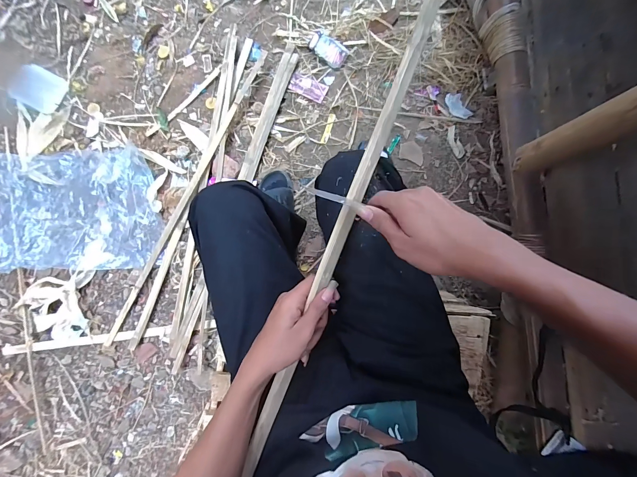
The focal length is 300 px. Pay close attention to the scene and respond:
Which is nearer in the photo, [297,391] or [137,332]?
[297,391]

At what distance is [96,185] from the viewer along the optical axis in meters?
0.884

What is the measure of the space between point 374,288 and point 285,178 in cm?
56.6

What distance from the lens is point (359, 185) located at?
36.0 centimetres

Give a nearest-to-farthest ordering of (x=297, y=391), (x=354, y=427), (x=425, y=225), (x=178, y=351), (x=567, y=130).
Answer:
(x=425, y=225) < (x=354, y=427) < (x=297, y=391) < (x=567, y=130) < (x=178, y=351)

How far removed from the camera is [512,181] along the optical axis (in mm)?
602

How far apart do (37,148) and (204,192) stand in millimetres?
909

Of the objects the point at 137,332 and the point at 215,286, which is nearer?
the point at 215,286

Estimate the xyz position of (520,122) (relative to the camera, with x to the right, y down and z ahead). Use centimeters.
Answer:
(41.3, -23.8, 60.8)

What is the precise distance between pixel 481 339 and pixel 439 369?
0.200 metres

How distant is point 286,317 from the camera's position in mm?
343

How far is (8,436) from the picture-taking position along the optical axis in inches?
35.00

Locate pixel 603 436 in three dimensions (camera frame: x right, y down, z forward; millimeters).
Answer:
(519, 360, 540)

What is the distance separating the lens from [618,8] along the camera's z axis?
1.925 ft

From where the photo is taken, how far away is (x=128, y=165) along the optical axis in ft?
2.829

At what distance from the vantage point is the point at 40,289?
882 mm

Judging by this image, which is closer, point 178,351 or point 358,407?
point 358,407

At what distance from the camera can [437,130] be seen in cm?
87.1

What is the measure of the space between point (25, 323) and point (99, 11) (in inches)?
38.89

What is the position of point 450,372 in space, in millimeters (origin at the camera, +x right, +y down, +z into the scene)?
(173, 175, 389)

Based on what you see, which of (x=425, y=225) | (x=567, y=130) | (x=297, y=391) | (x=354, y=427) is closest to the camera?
(x=425, y=225)

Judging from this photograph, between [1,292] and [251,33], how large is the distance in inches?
43.74

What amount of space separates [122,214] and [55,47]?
0.580 meters
